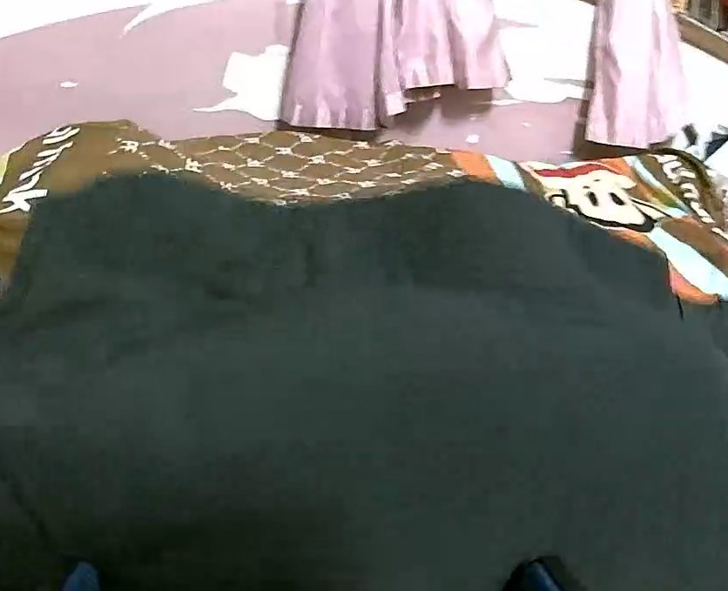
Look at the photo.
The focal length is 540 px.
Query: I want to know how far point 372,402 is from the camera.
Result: The range from the camera to point 372,402 is 12.6 cm.
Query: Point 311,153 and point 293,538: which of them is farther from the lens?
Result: In terms of distance to the camera, between point 311,153 and point 293,538 the larger belongs to point 311,153.
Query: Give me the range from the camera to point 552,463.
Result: The distance between the lens and point 552,463 is 12.2 cm.
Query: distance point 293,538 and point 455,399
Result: A string stretched from point 293,538 to point 455,399 would measure 5.3 cm.
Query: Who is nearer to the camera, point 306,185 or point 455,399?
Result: From the camera's viewpoint, the closer of point 306,185 and point 455,399 is point 455,399.
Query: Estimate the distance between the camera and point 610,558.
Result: As far as I can tell, point 610,558 is 11.0 cm from the camera.
